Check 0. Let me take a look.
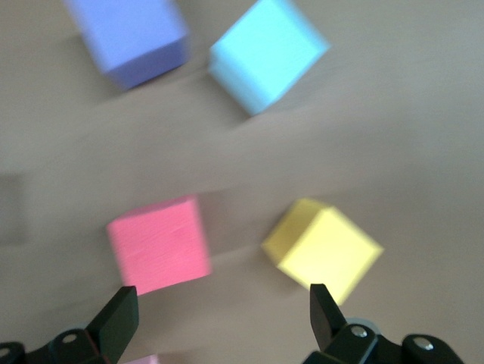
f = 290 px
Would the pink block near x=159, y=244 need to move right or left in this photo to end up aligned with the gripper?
Right.

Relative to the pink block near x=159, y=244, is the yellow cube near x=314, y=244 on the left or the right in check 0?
Right.

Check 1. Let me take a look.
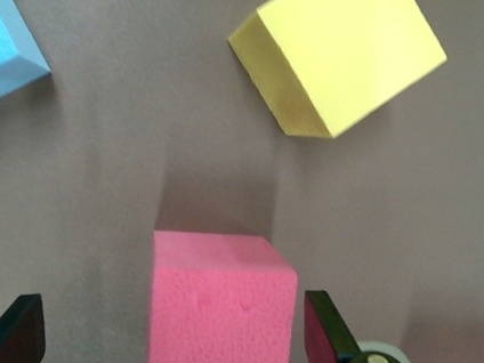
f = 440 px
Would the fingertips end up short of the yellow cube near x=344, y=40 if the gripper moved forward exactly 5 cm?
Nope.

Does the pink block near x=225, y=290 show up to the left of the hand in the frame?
Nope.

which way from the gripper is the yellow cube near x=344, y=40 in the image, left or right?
Right.

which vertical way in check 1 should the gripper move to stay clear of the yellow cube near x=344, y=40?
Down.

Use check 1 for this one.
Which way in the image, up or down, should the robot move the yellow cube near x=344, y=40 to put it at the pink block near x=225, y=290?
Down.

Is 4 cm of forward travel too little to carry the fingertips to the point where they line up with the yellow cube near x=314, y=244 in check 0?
Yep.

